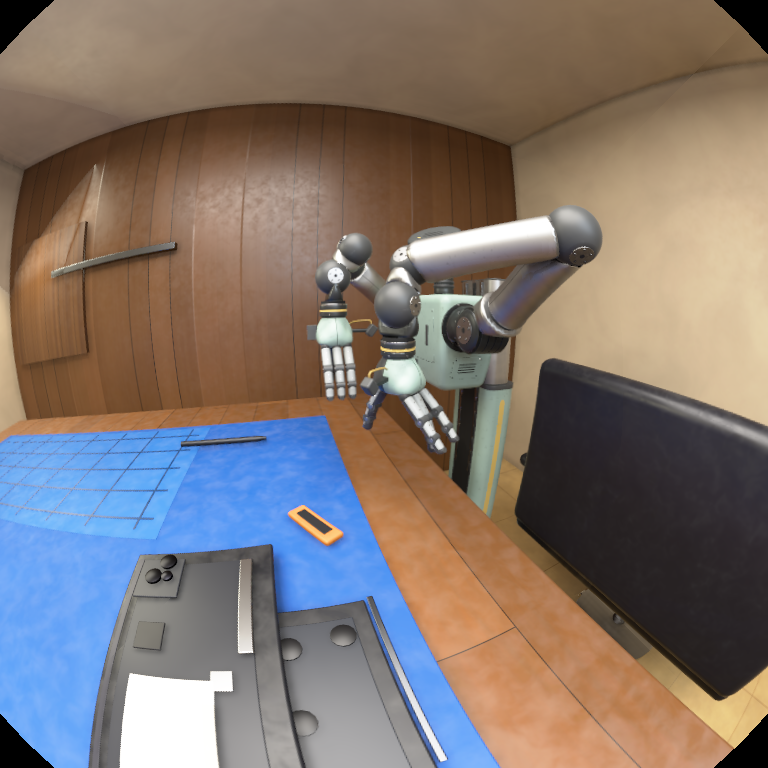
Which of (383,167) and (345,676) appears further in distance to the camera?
(383,167)

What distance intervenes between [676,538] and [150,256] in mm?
2303

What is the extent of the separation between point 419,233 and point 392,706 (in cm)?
104.2

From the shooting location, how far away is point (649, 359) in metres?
1.084

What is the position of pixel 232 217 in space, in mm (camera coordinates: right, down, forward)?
(-817, -898, 1334)

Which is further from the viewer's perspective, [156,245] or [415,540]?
[156,245]

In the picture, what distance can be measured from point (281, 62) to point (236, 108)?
47.2cm

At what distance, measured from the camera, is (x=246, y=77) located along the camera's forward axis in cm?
88.7

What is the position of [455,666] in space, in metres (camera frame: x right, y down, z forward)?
(0.093, 0.367, 0.267)

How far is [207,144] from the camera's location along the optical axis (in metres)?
1.149

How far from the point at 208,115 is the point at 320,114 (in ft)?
2.262

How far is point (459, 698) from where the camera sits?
0.219 m

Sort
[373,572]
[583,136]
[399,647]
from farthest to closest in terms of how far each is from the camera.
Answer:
1. [583,136]
2. [373,572]
3. [399,647]

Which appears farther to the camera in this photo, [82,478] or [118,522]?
[82,478]

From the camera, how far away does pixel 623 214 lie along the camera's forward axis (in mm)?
1056

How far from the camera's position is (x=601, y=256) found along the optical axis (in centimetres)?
126.6

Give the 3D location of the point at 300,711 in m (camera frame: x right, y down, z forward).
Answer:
(-0.092, 0.361, 0.186)

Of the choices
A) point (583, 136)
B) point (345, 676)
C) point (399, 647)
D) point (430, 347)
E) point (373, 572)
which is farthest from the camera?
point (583, 136)

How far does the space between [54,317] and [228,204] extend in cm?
132.3

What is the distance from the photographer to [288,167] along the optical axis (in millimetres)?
1347

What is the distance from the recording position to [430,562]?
1.538ft

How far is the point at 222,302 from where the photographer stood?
4.722ft

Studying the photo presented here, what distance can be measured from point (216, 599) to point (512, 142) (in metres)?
2.749
